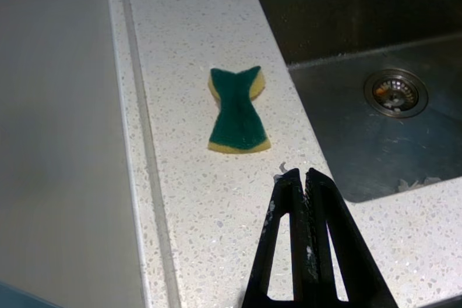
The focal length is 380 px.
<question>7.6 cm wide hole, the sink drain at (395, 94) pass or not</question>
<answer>no</answer>
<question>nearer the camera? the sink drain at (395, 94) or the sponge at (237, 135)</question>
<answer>the sponge</answer>
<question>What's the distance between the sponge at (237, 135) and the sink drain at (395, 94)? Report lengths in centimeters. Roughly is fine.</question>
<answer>approximately 40 cm</answer>
